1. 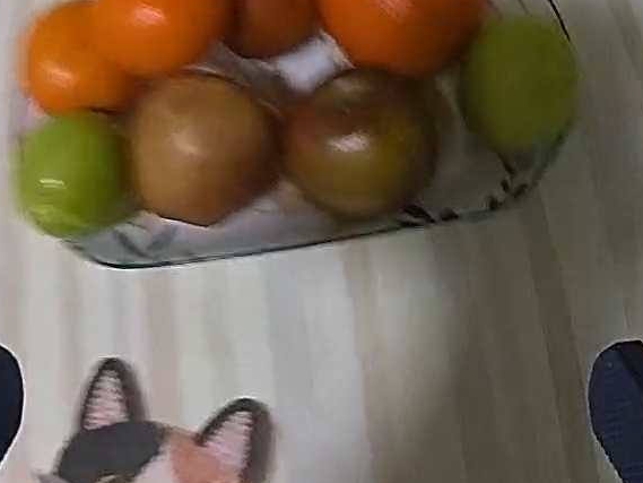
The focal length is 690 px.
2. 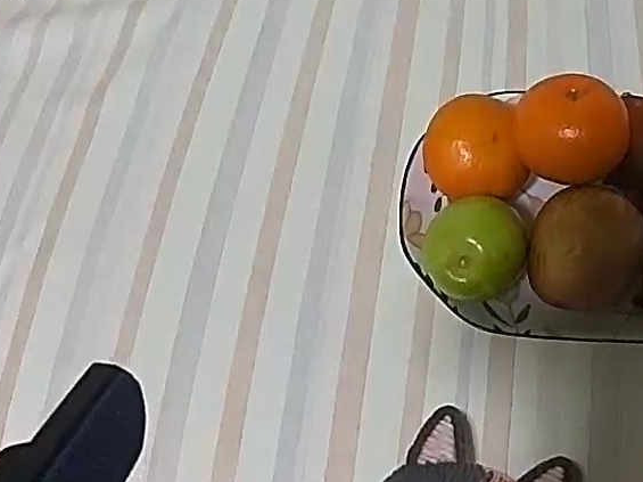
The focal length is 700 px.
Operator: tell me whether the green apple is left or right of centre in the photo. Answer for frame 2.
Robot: right
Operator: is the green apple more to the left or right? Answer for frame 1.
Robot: left
